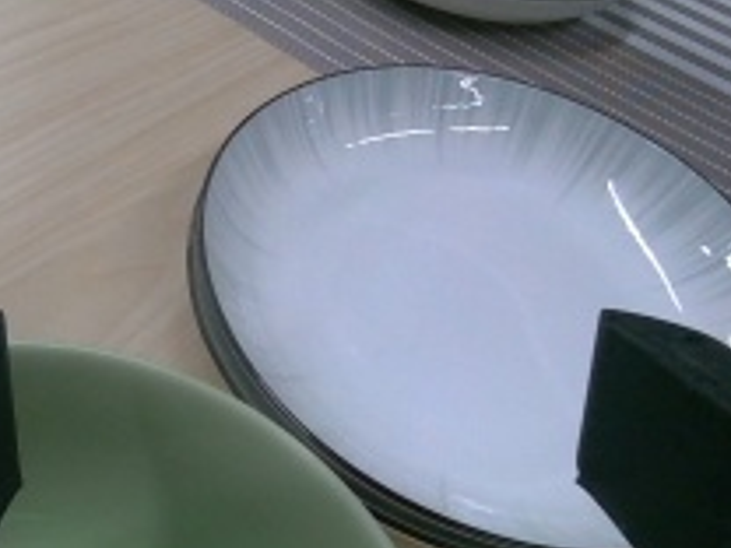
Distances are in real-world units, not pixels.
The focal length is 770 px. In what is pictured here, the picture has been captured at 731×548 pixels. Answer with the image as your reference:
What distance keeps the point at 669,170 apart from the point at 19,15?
26.4 centimetres

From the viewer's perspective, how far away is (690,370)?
0.286ft

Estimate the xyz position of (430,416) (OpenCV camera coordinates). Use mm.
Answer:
(17, 40, 219)

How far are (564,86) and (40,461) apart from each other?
312mm

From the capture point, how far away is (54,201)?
0.821ft

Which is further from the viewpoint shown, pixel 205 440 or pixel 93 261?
pixel 93 261

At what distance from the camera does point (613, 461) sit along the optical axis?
9.8 centimetres

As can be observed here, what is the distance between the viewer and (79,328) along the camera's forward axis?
22.0cm

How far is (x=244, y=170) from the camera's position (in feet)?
0.77

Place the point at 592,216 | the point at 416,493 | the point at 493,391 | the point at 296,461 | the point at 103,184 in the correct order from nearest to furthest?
the point at 296,461
the point at 416,493
the point at 493,391
the point at 103,184
the point at 592,216

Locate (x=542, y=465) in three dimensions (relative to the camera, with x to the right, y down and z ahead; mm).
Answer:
(47, 52, 216)

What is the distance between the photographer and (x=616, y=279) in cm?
27.4

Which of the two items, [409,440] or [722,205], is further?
[722,205]

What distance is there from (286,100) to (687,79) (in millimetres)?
238

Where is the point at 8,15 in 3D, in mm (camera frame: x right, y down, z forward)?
(-154, -113, 312)

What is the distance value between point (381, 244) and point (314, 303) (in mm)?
37

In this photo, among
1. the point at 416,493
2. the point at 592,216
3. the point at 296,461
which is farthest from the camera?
the point at 592,216

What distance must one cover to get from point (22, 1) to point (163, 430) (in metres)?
0.27

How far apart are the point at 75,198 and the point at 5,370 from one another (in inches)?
7.10

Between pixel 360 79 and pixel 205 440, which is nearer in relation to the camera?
pixel 205 440

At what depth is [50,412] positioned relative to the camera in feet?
0.40

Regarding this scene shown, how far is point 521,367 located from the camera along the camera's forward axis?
241 millimetres

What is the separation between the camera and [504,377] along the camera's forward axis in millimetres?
236
